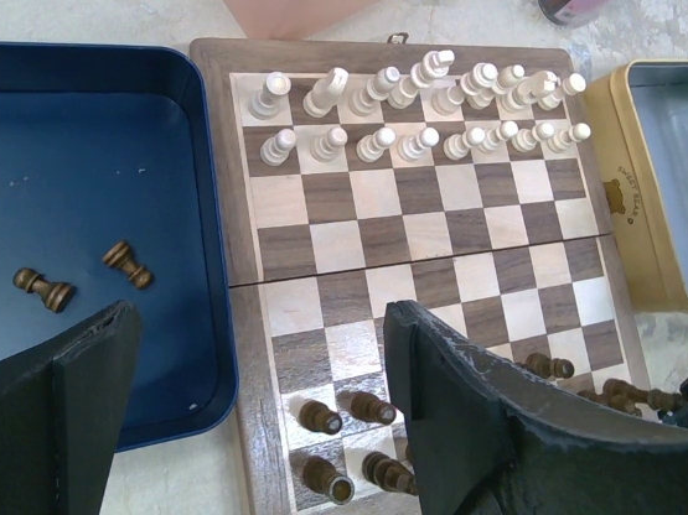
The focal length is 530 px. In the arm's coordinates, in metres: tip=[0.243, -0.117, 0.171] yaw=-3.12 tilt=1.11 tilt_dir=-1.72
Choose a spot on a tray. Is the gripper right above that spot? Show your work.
Tray: pixel (13, 167)
Where the gripper would land: (191, 336)
Offset right in the image ≈ -0.097 m
Offset up in the image ≈ 0.085 m
Image right, in the arm's axes = (cos(yaw), sin(yaw)) = (cos(-3.12), sin(-3.12)) = (-1.000, -0.022)
Image up, in the arm's axes = (-sin(yaw), cos(yaw)) = (0.022, -1.000)
Move = offset right * image right + offset up * image up = -0.097 * (-1.000, -0.022) + 0.085 * (0.022, -1.000) = (0.099, -0.083) m
New position = tip + move = (0.243, -0.117) + (0.099, -0.083) = (0.342, -0.200) m
Length of the move = sqrt(0.099^2 + (-0.083)^2) = 0.129 m
Lined up (within 0.02 m)? 0.129 >= 0.02, so no
